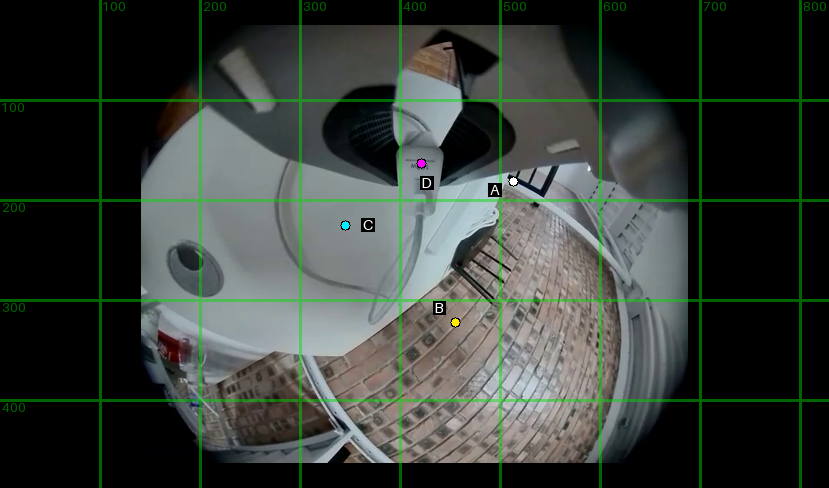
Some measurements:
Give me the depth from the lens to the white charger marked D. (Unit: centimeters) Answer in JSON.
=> {"result_cm": 8.3}
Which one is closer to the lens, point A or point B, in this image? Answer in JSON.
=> {"result": "point B"}
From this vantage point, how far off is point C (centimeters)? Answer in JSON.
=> {"result_cm": 12.5}
